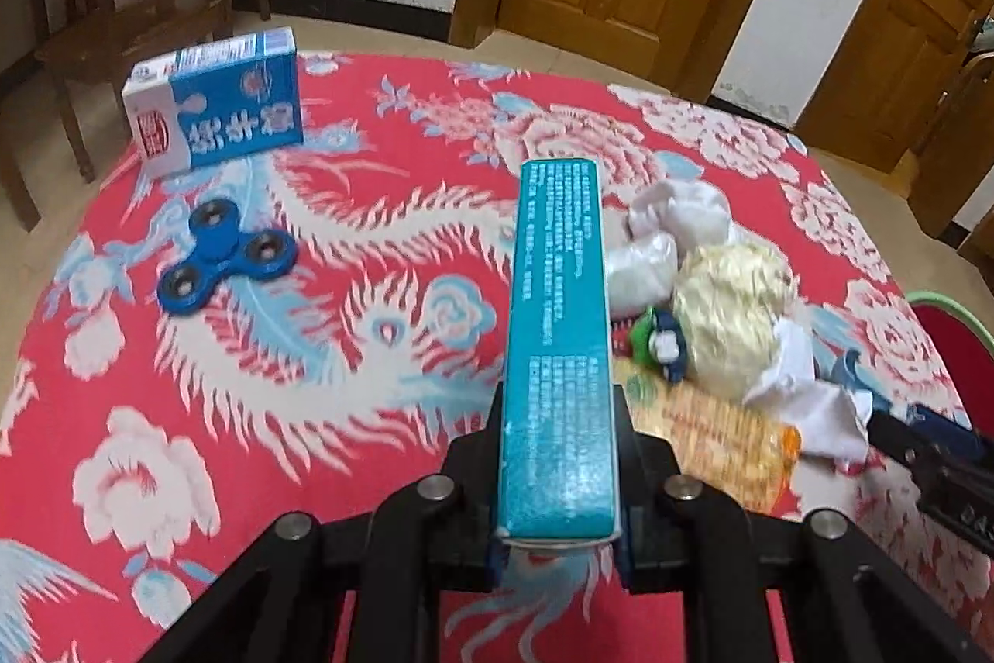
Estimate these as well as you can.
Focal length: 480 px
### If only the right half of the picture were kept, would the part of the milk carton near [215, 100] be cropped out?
yes

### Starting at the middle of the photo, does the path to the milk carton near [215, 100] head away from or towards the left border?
towards

